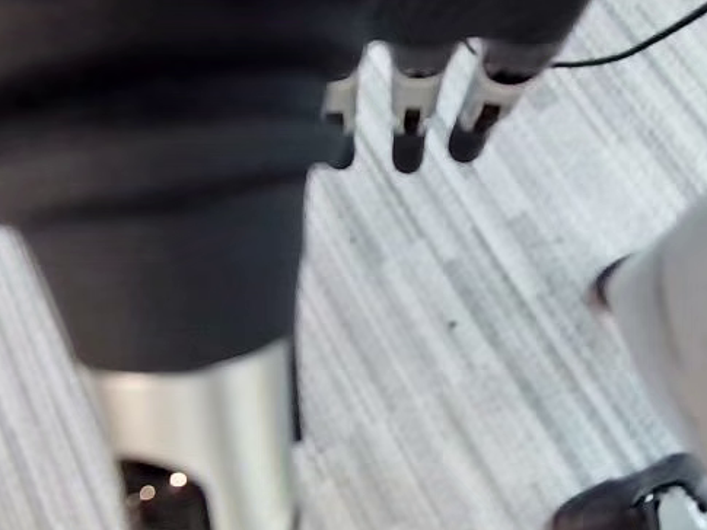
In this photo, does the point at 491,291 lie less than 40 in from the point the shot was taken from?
yes

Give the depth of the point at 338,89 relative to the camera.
5.1 in

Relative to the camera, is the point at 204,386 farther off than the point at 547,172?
no

